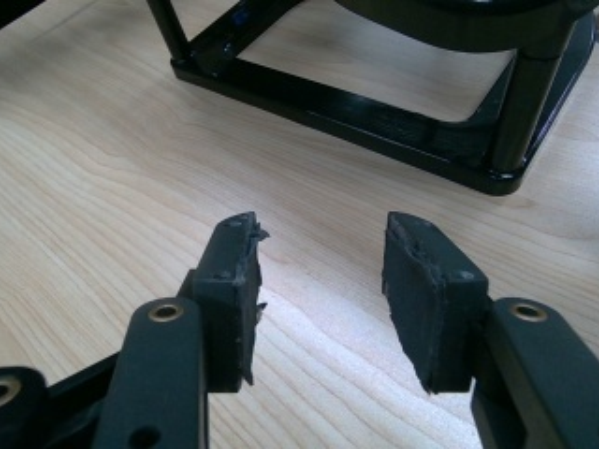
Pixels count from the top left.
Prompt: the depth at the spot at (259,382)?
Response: Somewhere near 18.1 centimeters.

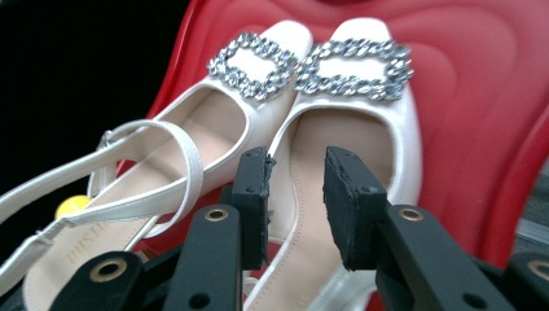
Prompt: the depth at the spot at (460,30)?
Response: Somewhere near 16.4 centimeters.

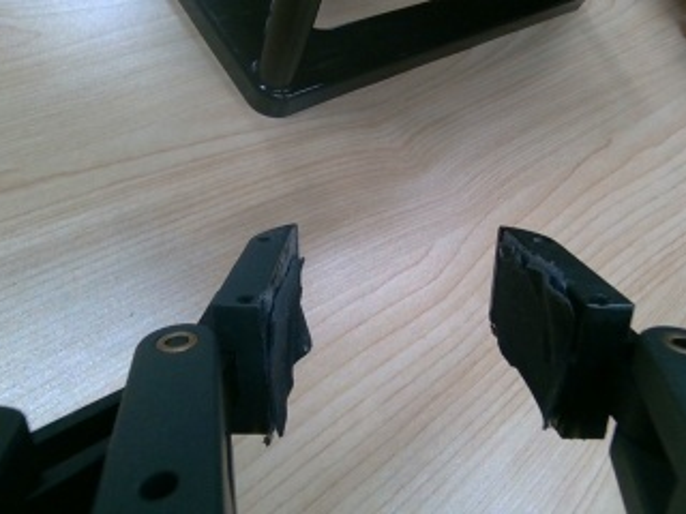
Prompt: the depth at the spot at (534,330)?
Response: Somewhere near 8.6 centimeters.

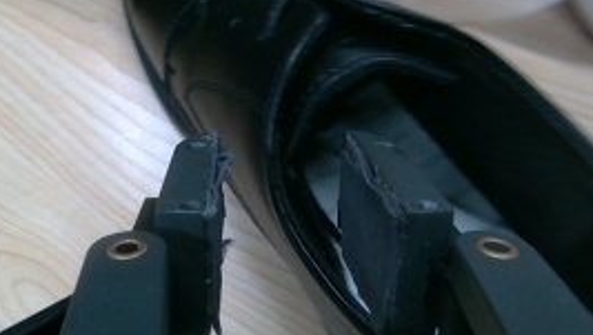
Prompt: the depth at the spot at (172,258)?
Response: Somewhere near 7.3 centimeters.

